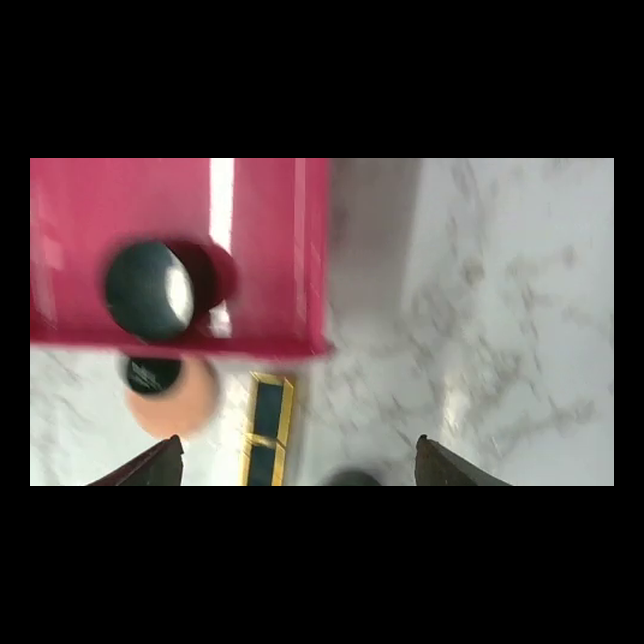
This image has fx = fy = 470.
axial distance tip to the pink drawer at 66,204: 141 millimetres
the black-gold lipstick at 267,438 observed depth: 269 millimetres
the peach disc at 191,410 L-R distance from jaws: left 66 millimetres
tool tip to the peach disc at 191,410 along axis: 94 millimetres
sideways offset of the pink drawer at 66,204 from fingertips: left 116 millimetres
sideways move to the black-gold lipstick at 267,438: left 18 millimetres
